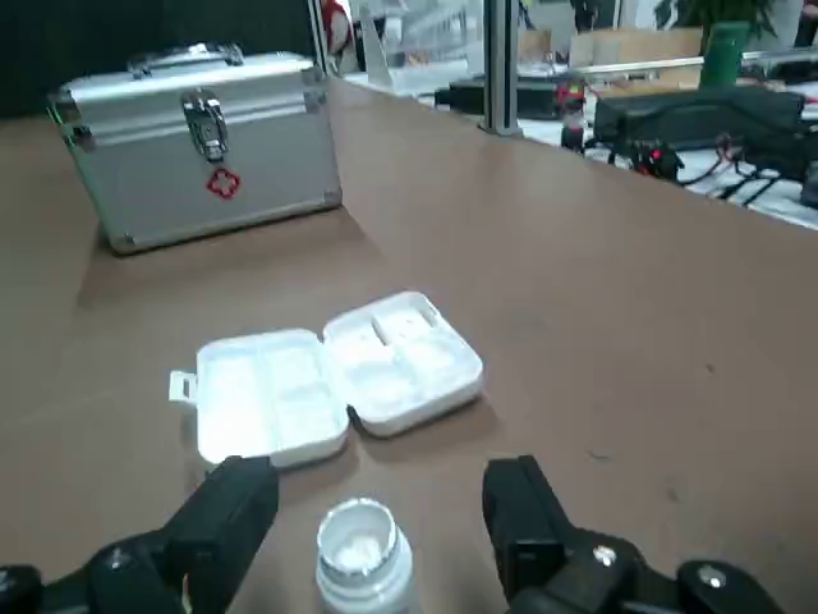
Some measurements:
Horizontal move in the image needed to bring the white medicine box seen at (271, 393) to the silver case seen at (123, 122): left.
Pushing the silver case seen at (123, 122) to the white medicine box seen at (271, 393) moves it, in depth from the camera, closer
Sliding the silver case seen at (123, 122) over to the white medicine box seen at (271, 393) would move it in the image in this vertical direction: down.
